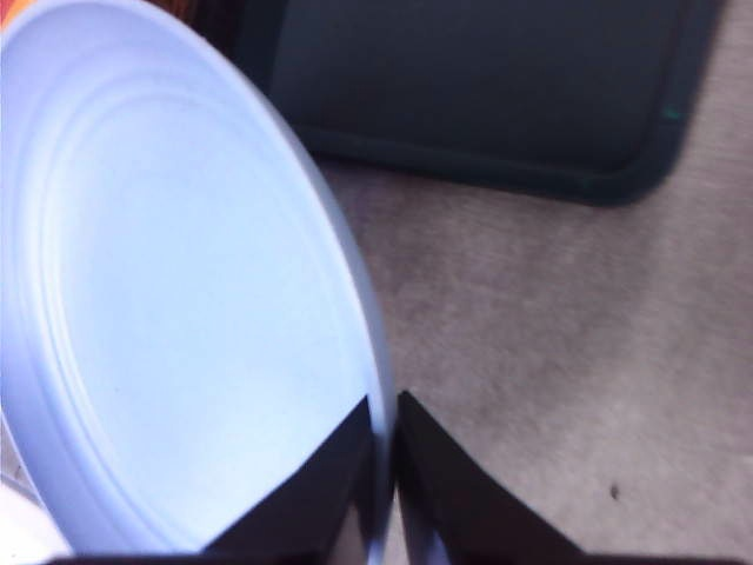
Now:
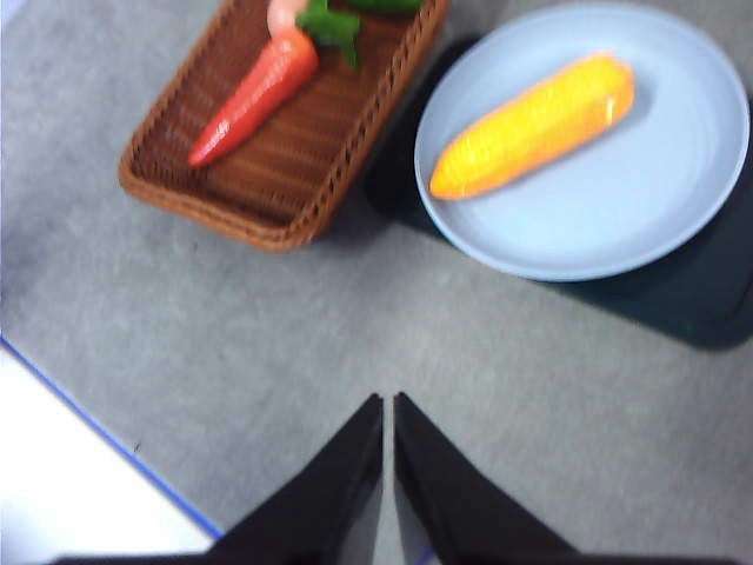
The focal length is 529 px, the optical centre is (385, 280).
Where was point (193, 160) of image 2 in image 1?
out of view
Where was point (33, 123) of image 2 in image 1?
out of view
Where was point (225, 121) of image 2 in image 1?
out of view
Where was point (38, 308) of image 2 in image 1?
out of view
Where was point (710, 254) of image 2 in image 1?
[601, 73]
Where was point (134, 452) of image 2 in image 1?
[17, 476]
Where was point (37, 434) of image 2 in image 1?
out of view
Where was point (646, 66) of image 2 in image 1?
out of view
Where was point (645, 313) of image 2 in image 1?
[529, 177]
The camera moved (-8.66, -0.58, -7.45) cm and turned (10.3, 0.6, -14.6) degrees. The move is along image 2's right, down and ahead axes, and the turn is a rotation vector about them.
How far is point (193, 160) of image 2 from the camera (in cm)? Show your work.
Same point in image 1: out of view, so can't triangulate
Depth by eye ≈ 43.7 cm
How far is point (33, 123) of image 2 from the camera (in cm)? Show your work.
Same point in image 1: out of view, so can't triangulate
Depth by eye ≈ 58.3 cm
